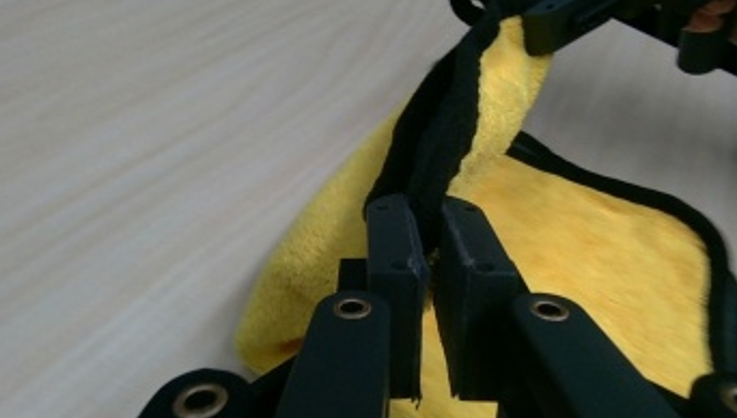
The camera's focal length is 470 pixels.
Estimate the distance between the camera and the spot at 229,238. Answer in a sentence.

The spot at 229,238 appears at a camera distance of 20.1 cm.

Tell me how far it is between the yellow cloth at 593,257 and the spot at 248,91. Answer in a sentence.

The estimated distance from the spot at 248,91 to the yellow cloth at 593,257 is 20.3 cm.

Please determine whether the spot at 235,199 is closer to the camera than the spot at 248,91. Reply YES or NO.

YES

Distance of the yellow cloth at 593,257 from camera < 10 cm? Reply YES or NO.

NO

Does the gap between the lens and the spot at 78,382 exceed 6.9 cm? Reply YES or NO.

YES

Which has the larger depth value, the spot at 201,128 or the spot at 93,393? Answer in a sentence.

Of the spot at 201,128 and the spot at 93,393, the one sitting further away is the spot at 201,128.

What distance separates the spot at 52,59 from the camera? Answer in a sentence.

The spot at 52,59 sits 25.2 cm from the camera.

